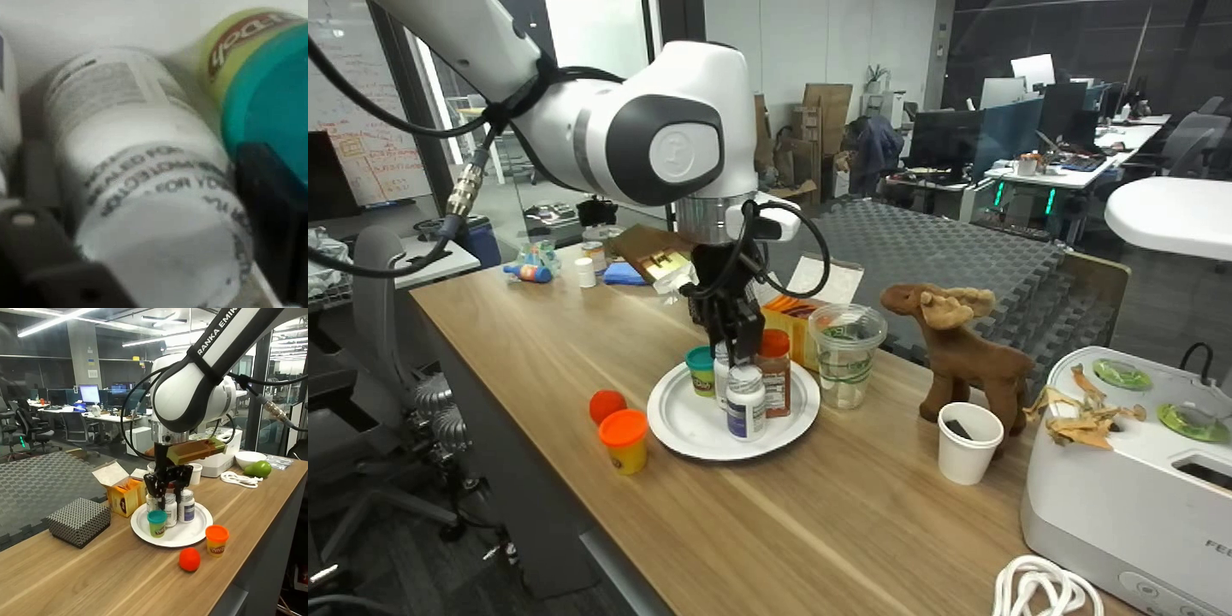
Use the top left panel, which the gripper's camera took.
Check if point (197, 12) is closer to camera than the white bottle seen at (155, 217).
nope
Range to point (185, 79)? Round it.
23 cm
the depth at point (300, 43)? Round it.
18 cm
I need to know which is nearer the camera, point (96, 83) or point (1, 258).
point (1, 258)
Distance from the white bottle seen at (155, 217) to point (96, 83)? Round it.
6 cm
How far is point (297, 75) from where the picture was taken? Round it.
18 cm
